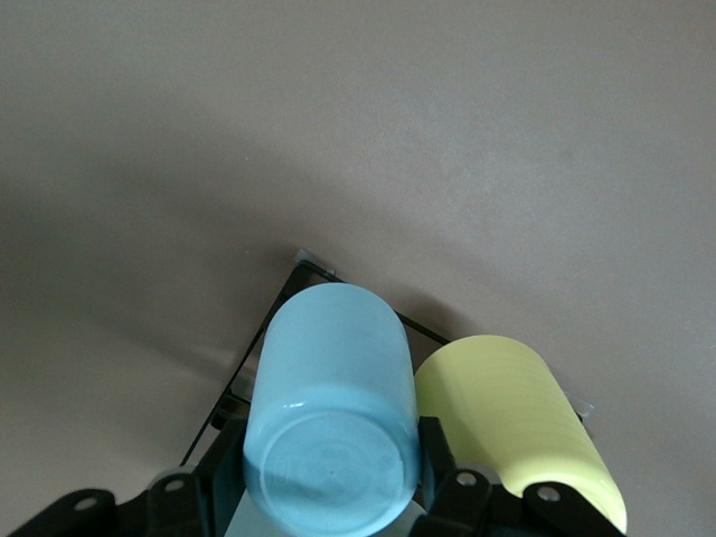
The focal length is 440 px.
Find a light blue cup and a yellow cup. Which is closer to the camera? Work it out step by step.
Light blue cup: at (331, 448), depth ≈ 13.1 cm
Yellow cup: at (508, 418), depth ≈ 16.8 cm
Depths: 13.1 < 16.8
Answer: light blue cup
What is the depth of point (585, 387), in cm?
30.9
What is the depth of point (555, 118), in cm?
26.8
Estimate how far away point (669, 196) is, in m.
0.28
